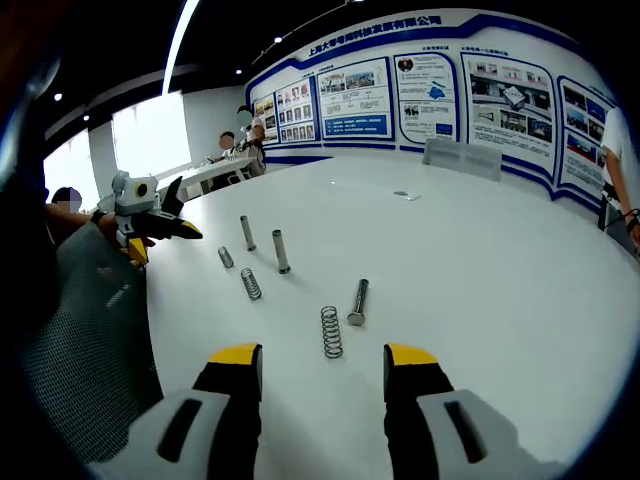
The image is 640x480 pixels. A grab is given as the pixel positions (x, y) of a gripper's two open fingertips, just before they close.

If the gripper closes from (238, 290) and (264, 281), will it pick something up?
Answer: Yes

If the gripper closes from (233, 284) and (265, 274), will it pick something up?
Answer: Yes

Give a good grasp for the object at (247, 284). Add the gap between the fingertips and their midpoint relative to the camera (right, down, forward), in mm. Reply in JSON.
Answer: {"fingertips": [[238, 291], [265, 280]], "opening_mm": 38, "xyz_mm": [-90, 49, 252]}

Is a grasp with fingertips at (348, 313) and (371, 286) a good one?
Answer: No

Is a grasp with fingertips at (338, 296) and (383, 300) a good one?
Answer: Yes

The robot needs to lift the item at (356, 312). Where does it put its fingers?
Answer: [[345, 299], [375, 301]]

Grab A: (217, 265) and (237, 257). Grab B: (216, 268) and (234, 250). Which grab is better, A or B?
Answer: A

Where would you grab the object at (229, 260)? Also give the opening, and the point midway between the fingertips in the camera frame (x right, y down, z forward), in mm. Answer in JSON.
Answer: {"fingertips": [[216, 263], [236, 254]], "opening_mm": 36, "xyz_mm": [-154, 19, 311]}

